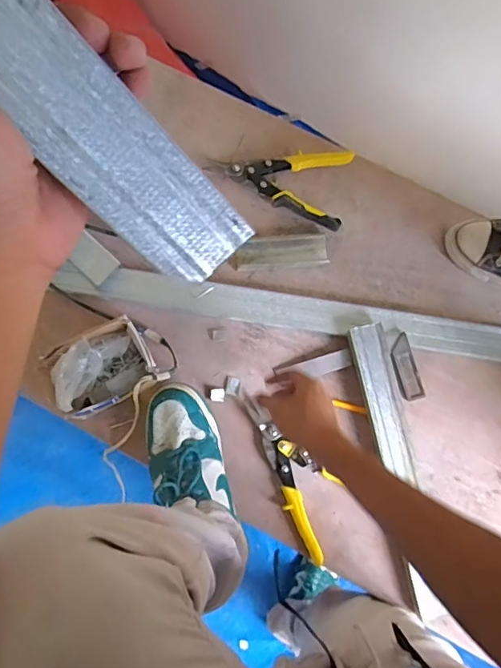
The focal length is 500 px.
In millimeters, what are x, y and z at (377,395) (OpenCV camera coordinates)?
(183, 87, 742)

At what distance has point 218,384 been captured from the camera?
76.9 cm

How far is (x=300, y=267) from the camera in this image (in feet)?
2.647

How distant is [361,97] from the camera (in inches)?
57.21

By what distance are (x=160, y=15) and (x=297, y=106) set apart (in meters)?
0.531

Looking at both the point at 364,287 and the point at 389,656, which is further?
the point at 364,287

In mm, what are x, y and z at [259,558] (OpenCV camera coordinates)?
(22, 596, 1379)

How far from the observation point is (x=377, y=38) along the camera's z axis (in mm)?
1319

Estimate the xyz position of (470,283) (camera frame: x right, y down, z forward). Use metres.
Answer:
(0.349, -0.081, 0.814)

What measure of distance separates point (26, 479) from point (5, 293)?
1354 mm

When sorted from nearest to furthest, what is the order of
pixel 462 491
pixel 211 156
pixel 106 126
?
pixel 106 126 → pixel 462 491 → pixel 211 156

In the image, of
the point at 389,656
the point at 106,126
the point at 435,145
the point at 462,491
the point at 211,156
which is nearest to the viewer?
the point at 106,126

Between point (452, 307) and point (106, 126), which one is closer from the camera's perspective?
point (106, 126)

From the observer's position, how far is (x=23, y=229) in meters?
0.211

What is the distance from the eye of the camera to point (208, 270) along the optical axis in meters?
0.255

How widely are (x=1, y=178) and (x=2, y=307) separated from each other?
58 mm

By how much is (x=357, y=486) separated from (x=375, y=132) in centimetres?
135.6

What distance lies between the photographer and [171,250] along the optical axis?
245 millimetres

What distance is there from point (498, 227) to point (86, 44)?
75.8cm

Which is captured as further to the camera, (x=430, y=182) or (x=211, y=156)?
(x=430, y=182)

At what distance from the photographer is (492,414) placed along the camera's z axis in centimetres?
77.8

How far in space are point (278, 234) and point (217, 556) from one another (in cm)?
48.3

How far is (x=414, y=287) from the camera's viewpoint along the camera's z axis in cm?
81.6
